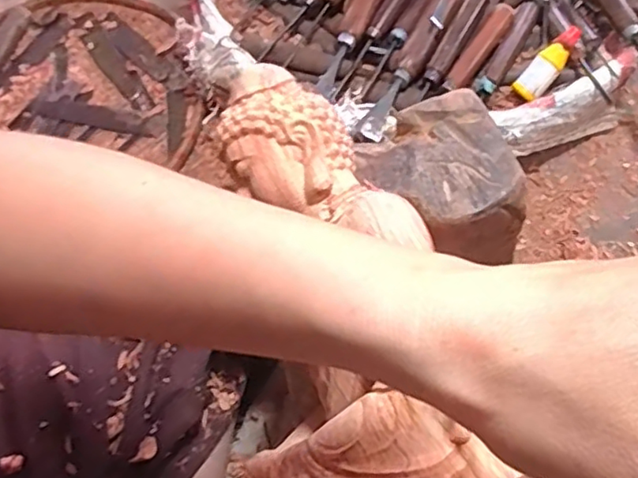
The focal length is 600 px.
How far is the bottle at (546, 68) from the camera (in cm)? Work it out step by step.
Edges: (578, 28), (520, 97)
True size ~ 7.9 cm
Apparent size = sqrt((578 - 520)**2 + (97 - 28)**2) = 90 px
Distance = focal length * true size / apparent size = 600 * 7.9 / 90 = 52.7 cm
